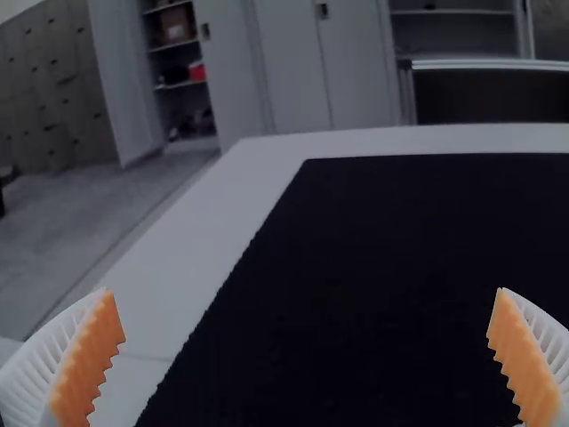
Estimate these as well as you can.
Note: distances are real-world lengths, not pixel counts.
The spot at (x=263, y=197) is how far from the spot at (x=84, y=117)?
I'd say 3.942 m.
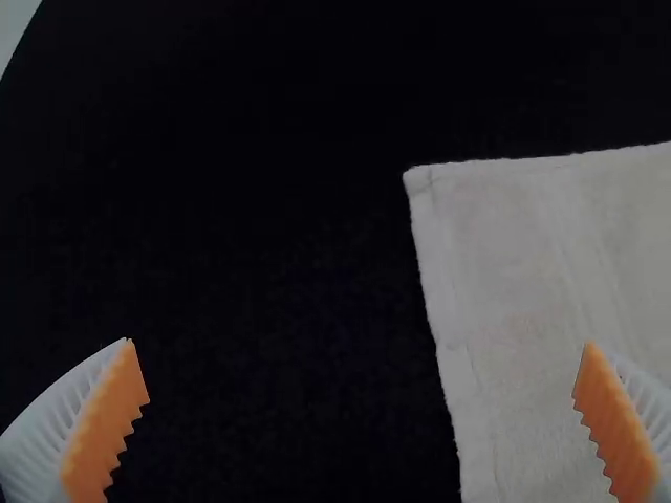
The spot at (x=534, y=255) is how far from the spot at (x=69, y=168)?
I'd say 0.265 m.
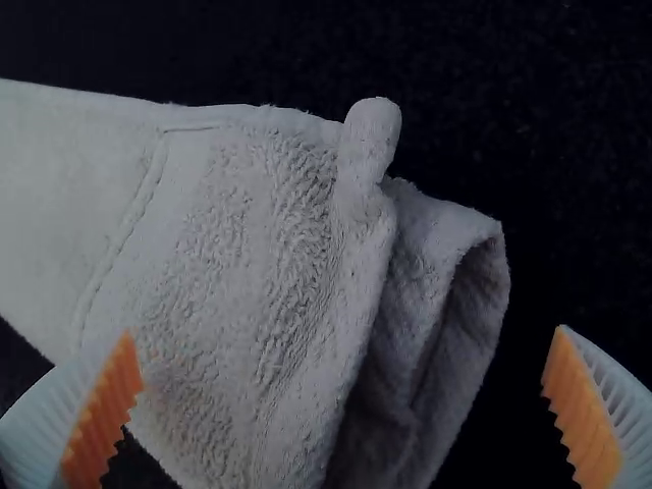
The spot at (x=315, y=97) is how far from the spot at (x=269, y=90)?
I'd say 0.017 m.
